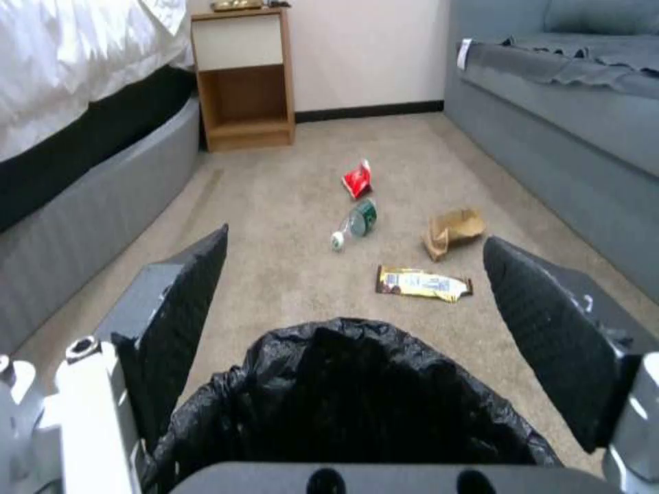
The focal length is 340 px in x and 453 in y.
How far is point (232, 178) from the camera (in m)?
1.314
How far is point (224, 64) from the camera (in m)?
1.436
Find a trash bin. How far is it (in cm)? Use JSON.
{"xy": [343, 405], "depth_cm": 24.5}
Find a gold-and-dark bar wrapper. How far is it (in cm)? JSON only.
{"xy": [423, 283], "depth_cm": 75.9}
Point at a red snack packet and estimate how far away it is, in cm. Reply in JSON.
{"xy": [357, 179], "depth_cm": 112.6}
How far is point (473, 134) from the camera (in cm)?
146.6
